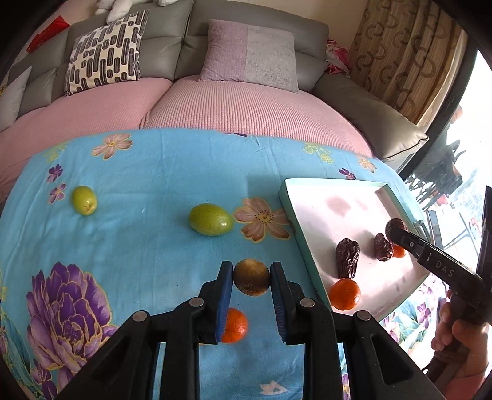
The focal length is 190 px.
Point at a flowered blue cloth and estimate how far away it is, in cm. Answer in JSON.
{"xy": [154, 247], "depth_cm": 19.9}
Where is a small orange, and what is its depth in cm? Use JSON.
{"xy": [344, 295], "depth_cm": 18.3}
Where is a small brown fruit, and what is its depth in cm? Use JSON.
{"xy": [251, 274], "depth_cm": 10.7}
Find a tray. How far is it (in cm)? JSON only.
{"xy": [327, 211], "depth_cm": 29.0}
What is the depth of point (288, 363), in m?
0.15
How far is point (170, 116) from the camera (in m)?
0.39
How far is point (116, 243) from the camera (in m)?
0.19
